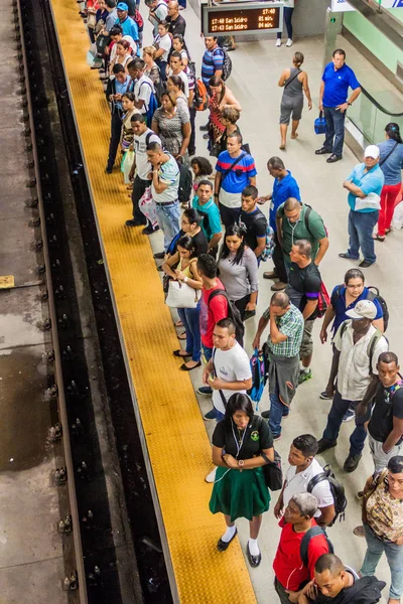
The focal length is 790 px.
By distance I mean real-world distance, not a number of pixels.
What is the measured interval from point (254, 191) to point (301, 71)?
14.2 ft

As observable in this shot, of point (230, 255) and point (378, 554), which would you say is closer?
point (378, 554)

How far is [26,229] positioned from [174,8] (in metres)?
4.35

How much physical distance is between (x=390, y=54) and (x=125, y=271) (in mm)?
6708

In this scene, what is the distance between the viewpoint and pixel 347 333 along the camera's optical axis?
19.7 ft

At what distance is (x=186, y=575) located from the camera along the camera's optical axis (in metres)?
5.94

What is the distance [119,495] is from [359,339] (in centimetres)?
318

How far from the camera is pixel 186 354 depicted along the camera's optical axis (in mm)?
7914

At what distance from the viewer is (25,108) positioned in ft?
45.4

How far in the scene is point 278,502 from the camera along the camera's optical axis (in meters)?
5.47

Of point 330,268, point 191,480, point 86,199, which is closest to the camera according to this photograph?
point 191,480

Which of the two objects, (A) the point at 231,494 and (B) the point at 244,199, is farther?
(B) the point at 244,199

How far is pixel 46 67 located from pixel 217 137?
8919 millimetres

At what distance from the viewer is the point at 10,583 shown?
613 centimetres

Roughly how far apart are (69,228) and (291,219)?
5637 mm

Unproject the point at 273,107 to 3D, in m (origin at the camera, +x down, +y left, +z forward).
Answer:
(-3.20, -1.18, 12.95)

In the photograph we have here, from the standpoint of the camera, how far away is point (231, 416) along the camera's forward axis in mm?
5152

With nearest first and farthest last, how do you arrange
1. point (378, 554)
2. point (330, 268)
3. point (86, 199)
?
point (378, 554)
point (330, 268)
point (86, 199)

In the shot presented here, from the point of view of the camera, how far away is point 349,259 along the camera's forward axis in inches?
361

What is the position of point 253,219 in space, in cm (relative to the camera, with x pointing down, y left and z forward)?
(-77, -49, 741)

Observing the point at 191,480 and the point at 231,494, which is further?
the point at 191,480

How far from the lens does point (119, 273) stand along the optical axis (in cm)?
920

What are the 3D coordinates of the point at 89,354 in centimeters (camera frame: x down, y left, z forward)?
(64, 136, 958)
